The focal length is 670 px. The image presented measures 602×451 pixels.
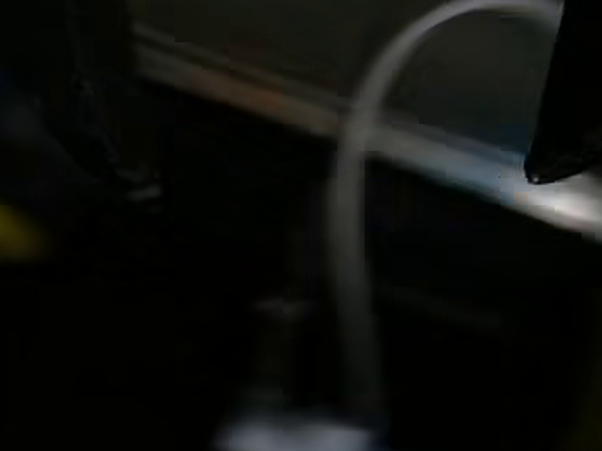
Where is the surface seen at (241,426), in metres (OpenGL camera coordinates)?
(-0.029, -0.096, -0.313)

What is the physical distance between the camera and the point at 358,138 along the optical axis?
48.7 cm

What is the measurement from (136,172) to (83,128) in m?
0.01

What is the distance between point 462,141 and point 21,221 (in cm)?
32.8

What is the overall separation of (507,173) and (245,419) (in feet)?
0.93

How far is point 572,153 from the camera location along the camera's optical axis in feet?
0.30

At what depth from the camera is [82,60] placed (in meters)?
0.07

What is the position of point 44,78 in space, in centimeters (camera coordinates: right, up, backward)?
(-2.7, 1.5, -6.9)

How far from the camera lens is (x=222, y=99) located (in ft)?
1.65

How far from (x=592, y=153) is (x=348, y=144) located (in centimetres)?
40.4

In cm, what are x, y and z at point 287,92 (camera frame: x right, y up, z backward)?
(-1.1, 9.5, -48.9)

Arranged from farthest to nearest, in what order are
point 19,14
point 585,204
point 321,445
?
point 585,204
point 321,445
point 19,14

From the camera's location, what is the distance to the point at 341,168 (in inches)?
19.31

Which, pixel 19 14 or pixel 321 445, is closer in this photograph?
pixel 19 14

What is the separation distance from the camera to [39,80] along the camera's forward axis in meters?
0.07

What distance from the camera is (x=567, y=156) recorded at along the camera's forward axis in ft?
0.31

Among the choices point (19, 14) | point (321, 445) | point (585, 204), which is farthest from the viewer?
point (585, 204)

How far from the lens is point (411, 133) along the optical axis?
49.1 centimetres

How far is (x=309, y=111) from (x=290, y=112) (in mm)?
14

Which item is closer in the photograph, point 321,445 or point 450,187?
point 321,445

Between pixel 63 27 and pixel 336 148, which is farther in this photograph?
pixel 336 148

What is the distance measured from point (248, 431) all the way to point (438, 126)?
279 mm

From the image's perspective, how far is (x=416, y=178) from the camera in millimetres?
520
